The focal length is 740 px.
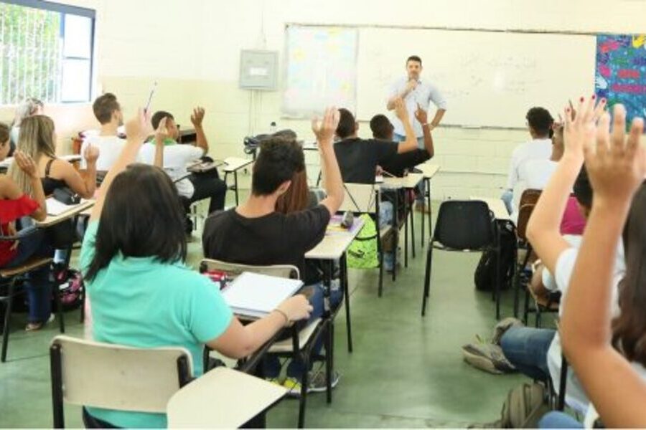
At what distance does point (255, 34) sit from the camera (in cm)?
888

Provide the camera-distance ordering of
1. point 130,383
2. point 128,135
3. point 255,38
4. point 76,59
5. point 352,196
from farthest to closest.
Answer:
point 255,38
point 76,59
point 352,196
point 128,135
point 130,383

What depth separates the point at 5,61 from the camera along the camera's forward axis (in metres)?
6.32

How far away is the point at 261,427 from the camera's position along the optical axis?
228 cm

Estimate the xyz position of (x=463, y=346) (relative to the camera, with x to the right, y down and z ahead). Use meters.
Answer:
(0.77, 0.72, 4.02)

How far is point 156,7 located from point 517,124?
4332 millimetres

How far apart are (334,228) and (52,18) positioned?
4457 mm

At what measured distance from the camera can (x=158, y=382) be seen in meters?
1.88

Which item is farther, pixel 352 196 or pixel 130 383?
pixel 352 196

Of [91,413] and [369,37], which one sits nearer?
[91,413]

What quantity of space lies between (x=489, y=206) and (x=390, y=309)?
3.08 ft

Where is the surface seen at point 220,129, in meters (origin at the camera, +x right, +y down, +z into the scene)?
(-1.27, -1.06, 9.12)

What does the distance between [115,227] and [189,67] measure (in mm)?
7292

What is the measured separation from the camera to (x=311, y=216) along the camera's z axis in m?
2.95

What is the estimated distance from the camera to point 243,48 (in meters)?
8.92

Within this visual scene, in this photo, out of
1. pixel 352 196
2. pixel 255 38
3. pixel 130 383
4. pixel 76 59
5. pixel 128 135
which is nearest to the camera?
pixel 130 383

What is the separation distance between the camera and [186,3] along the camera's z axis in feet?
28.6

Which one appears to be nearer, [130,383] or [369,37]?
[130,383]

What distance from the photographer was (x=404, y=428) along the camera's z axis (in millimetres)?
3084

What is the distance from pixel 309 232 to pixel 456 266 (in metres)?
3.25

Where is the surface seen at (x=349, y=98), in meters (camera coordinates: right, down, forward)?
(0.31, -1.39, 8.76)

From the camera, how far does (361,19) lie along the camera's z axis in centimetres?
860

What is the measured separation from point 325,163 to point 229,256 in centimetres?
60
